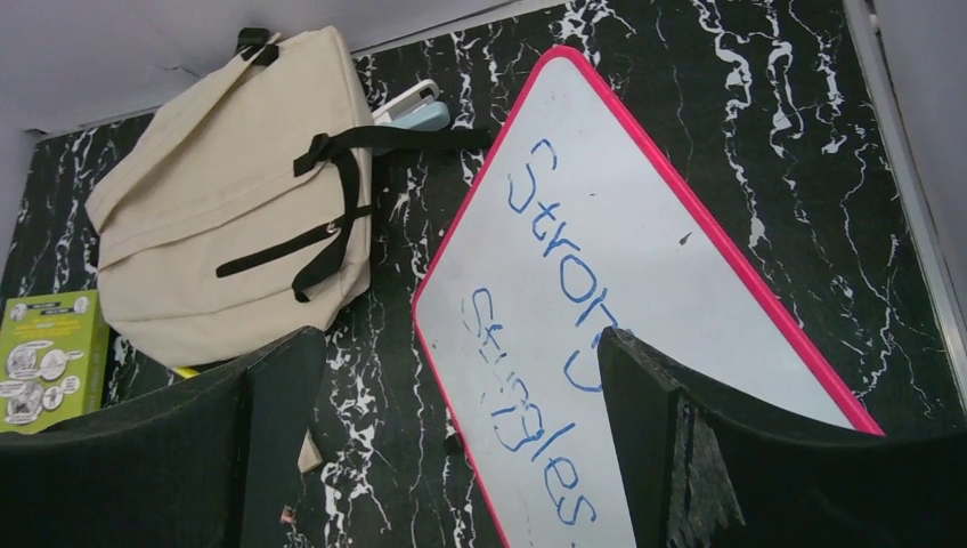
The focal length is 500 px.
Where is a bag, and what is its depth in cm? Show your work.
Position in the image: (229, 214)
Edge pixels: (137, 346), (359, 86)
Span in the image = sqrt((359 - 137)**2 + (346 - 86)**2) = 342 px
Physical span ~ 38.3 cm
Distance = focal length * physical span / span in the image = 500 * 38.3 / 342 = 56.0 cm
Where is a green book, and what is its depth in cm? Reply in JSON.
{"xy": [55, 330], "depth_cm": 59.7}
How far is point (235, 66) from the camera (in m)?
0.601
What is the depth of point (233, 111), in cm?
60.7
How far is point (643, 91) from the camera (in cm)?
49.9
